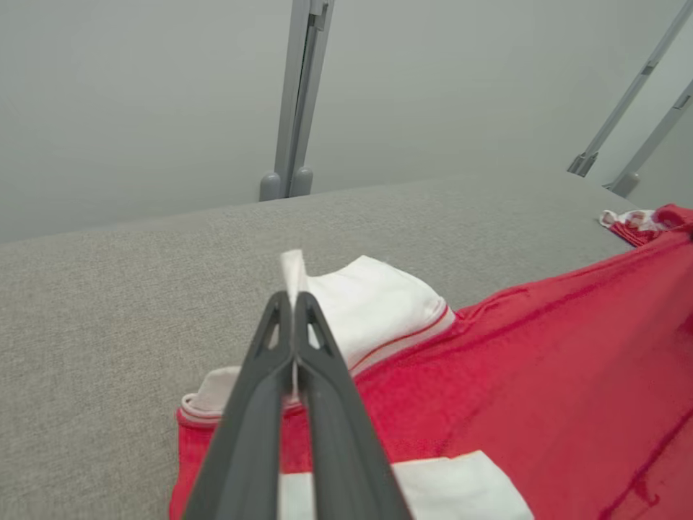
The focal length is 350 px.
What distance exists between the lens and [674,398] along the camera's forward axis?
0.256 m

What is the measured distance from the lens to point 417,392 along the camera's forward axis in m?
0.212

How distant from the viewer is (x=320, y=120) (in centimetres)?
65.4

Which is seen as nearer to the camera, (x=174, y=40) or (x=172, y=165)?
(x=174, y=40)

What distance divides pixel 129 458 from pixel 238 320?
10.0cm

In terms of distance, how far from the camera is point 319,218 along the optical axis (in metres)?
0.348

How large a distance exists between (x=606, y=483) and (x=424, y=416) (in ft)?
0.337

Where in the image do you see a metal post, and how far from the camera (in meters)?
(294,94), 0.587 meters

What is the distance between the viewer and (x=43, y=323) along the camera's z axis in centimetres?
19.8

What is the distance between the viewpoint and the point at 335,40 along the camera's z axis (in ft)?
1.880

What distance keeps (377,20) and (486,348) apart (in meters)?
0.561

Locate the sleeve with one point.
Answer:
(381,303)

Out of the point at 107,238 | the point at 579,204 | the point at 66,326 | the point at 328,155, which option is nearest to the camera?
the point at 66,326

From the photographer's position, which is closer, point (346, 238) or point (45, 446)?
point (45, 446)

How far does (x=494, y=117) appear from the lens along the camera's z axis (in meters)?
0.865

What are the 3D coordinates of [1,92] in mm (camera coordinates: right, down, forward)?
(-413, -204, 370)

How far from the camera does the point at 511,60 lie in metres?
0.779

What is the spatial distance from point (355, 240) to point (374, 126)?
18.31 inches

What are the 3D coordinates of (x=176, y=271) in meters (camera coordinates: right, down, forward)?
(-0.129, 0.008, 0.256)
